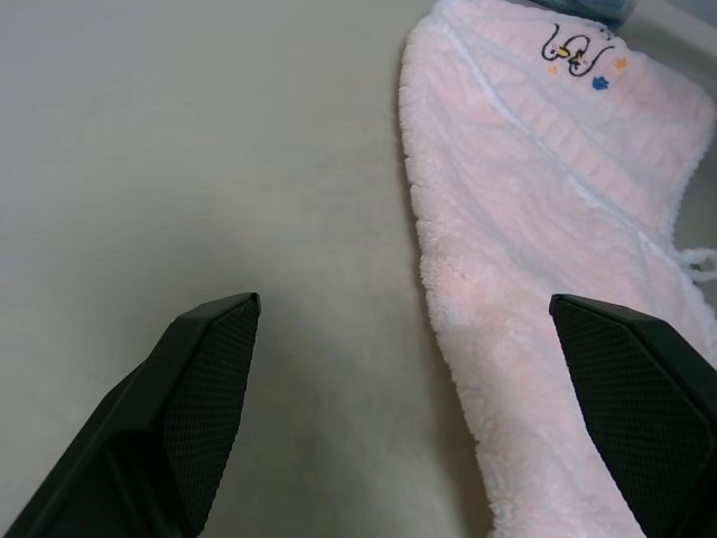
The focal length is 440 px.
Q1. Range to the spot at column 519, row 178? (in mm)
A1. 223

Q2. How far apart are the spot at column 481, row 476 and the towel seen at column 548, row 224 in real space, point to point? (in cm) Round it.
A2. 13

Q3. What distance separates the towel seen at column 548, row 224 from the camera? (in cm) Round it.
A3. 21

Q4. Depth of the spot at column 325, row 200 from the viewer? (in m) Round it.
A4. 0.20

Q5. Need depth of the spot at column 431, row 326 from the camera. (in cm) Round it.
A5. 17

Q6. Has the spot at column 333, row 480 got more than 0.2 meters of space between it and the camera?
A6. No

